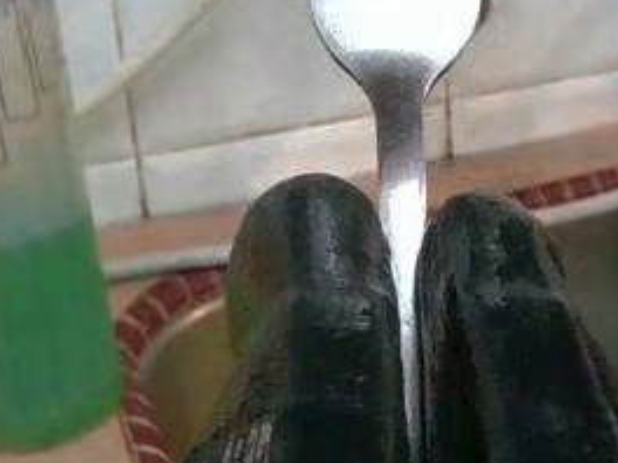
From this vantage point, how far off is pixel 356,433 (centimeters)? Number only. 6.4
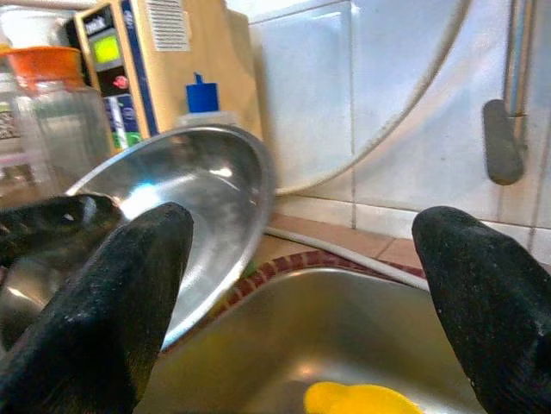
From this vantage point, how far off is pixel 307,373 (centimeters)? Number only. 40.0
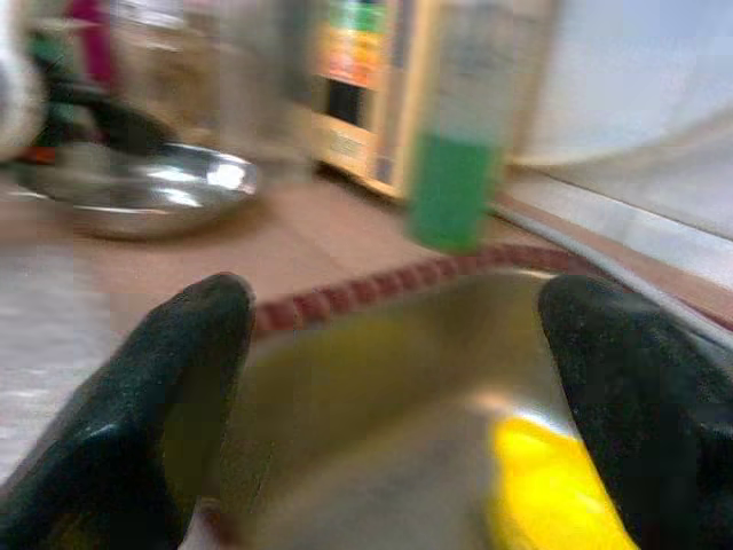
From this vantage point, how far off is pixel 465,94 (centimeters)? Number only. 30.2
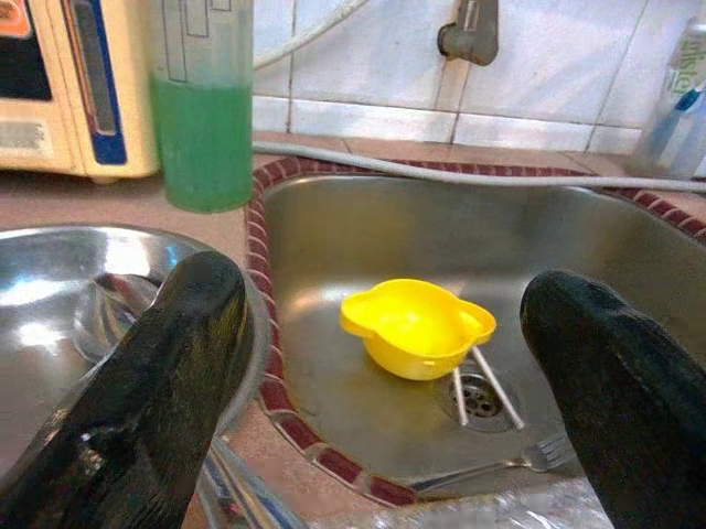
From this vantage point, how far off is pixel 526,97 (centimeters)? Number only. 52.1
